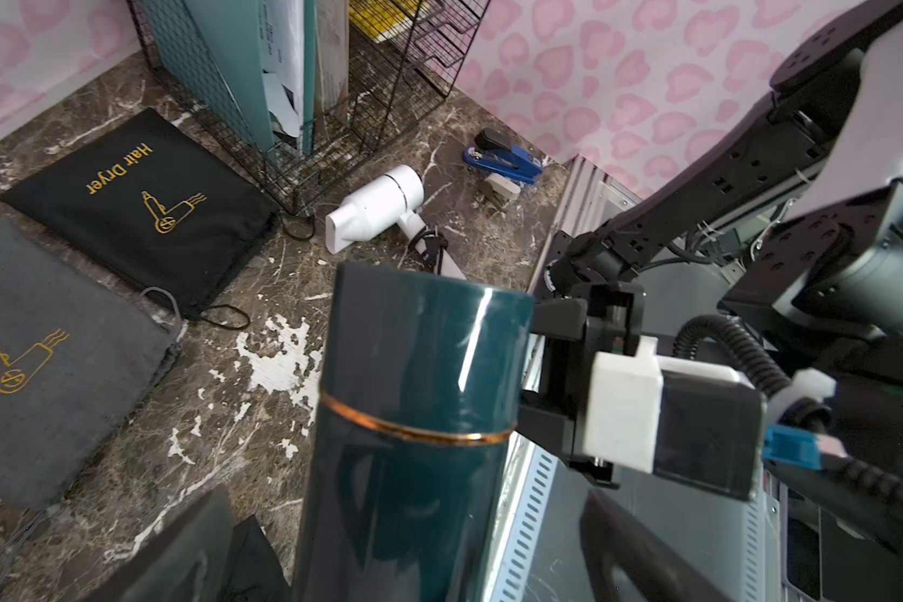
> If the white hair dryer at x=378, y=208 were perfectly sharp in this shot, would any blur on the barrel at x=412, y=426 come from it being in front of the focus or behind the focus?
in front of the focus
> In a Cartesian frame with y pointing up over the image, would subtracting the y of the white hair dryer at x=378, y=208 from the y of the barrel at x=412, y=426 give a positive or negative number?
negative
